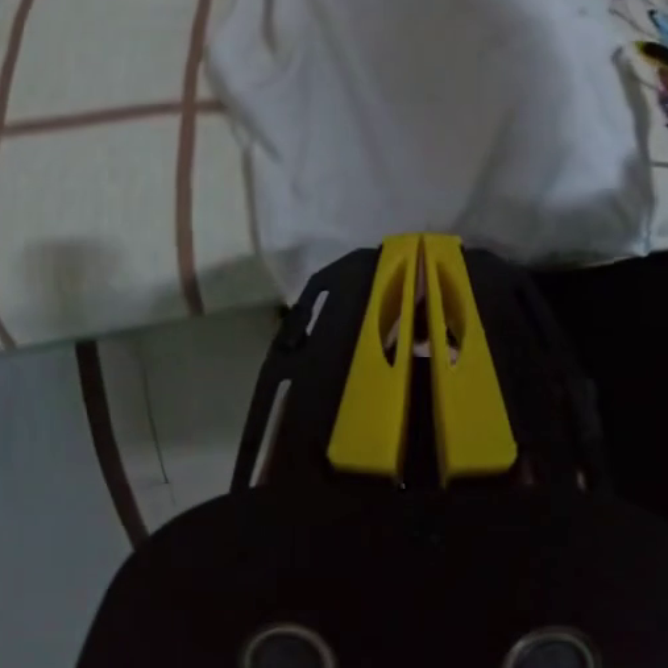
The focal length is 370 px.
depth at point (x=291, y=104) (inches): 11
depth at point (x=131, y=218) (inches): 10
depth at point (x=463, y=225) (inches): 13
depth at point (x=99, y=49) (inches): 9
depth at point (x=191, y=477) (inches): 43
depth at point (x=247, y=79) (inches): 10
